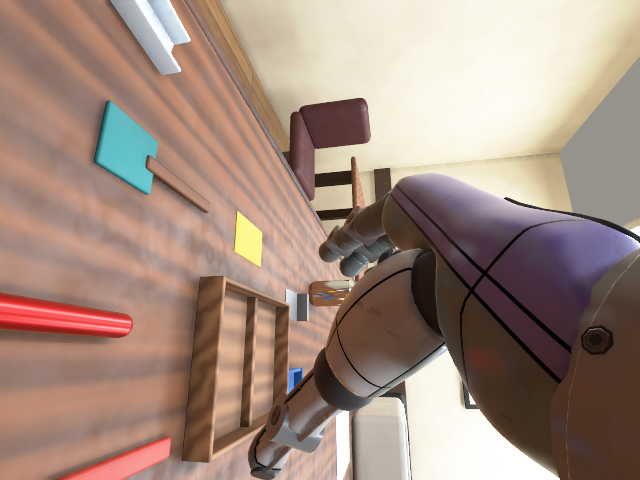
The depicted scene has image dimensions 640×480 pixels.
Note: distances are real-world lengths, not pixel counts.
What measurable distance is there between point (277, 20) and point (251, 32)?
0.216m

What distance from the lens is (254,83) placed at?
277.9 centimetres

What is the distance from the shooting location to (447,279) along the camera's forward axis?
0.075 meters

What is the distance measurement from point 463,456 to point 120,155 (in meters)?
4.036

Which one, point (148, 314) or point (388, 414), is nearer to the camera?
point (148, 314)

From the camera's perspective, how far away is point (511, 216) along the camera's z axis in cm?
7.5

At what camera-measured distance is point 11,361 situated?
0.192 metres

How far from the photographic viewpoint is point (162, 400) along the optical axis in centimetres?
31.4

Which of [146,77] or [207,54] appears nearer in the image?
[146,77]

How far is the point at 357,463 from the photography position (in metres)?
1.486

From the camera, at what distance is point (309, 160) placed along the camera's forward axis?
2.391 meters

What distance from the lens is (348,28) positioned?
8.014 ft

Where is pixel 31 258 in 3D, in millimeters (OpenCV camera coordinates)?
(-171, 11, 206)

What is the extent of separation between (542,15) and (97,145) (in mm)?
3040

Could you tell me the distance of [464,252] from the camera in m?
0.075

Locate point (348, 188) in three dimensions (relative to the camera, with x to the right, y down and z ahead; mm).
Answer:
(359, -648, 4394)

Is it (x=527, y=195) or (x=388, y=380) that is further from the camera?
(x=527, y=195)

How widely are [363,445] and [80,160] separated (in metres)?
1.608

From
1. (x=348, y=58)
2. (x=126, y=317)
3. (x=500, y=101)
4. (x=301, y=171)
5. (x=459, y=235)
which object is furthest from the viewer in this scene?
(x=500, y=101)

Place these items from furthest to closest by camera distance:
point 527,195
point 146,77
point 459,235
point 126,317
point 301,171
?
1. point 527,195
2. point 301,171
3. point 146,77
4. point 126,317
5. point 459,235

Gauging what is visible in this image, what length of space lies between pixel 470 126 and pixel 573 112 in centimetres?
91.9

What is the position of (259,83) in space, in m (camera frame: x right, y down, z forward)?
(-0.502, -1.299, 2.897)

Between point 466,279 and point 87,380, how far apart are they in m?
0.268
